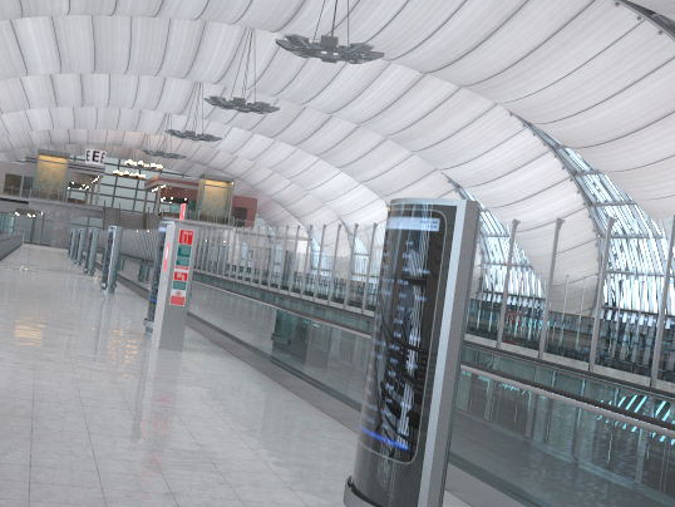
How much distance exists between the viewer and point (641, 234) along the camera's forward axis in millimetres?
9052

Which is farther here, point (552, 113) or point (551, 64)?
point (552, 113)

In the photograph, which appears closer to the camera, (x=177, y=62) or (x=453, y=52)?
(x=453, y=52)

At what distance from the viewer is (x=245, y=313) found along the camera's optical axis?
54.8ft

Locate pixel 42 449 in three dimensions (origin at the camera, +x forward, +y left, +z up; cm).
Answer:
(733, 197, -131)

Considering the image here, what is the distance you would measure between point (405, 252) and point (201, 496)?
6.56ft

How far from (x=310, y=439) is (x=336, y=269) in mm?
8495

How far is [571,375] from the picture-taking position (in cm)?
929

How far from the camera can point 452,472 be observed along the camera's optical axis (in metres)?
7.94

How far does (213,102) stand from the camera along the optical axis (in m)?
57.5

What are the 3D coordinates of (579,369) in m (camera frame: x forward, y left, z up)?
(9.18, -1.96, -0.94)

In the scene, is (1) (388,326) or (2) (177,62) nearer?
(1) (388,326)

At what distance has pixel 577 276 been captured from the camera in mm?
9993

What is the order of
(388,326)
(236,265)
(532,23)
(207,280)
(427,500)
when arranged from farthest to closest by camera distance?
1. (532,23)
2. (207,280)
3. (236,265)
4. (388,326)
5. (427,500)

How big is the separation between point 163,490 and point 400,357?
1827mm

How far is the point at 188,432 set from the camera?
29.2 ft

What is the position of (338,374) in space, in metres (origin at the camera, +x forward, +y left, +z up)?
(11.43, 0.00, -1.24)

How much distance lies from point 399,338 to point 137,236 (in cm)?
4951

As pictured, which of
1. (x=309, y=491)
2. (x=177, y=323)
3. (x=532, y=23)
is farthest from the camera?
(x=532, y=23)

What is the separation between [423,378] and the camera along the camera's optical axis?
223 inches

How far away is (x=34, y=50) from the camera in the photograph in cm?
6053

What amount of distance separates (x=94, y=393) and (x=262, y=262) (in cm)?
1325

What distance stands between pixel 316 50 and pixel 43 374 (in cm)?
3004
